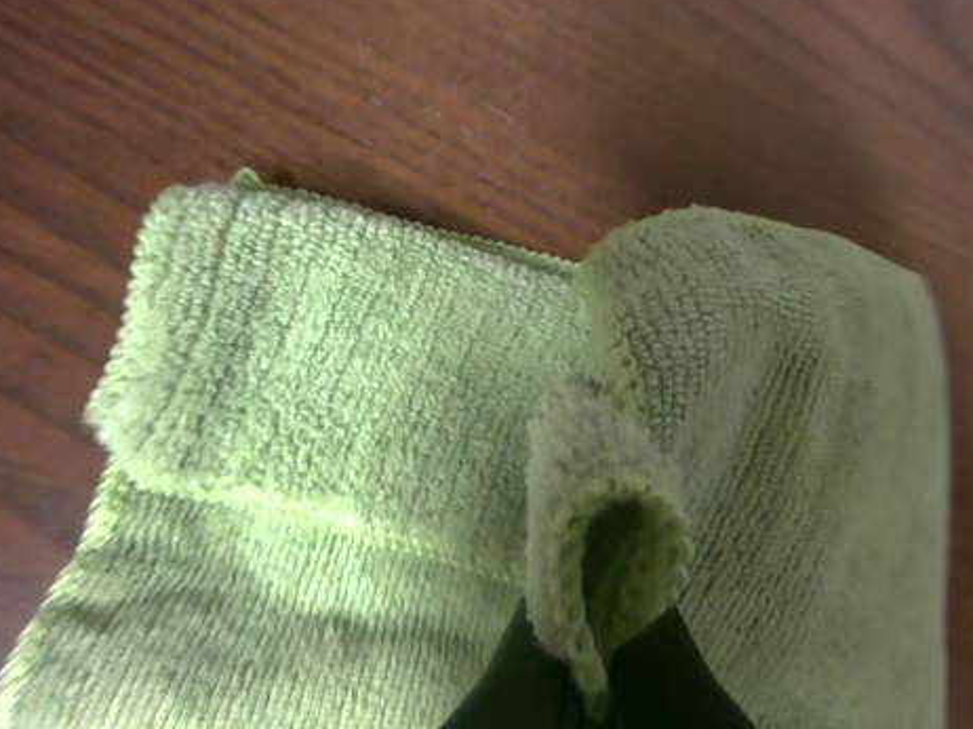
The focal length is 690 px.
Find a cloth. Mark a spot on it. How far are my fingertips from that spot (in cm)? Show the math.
Where the fingertips would meet: at (584, 598), depth ~ 9.5 cm
Cloth: at (434, 424), depth ~ 14.6 cm
Forward = object depth - fingertip depth = 14.6 - 9.5 = 5.1 cm
Right of the fingertips ~ -3.2 cm
Down from the fingertips ~ -1.8 cm
Straight-line distance = sqrt(forward**2 + right**2 + down**2) = sqrt(5.1**2 + (-3.2)**2 + (-1.8)**2) = 6.3 cm
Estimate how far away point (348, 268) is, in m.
0.144
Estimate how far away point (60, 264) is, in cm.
14.2
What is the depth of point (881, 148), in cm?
20.3
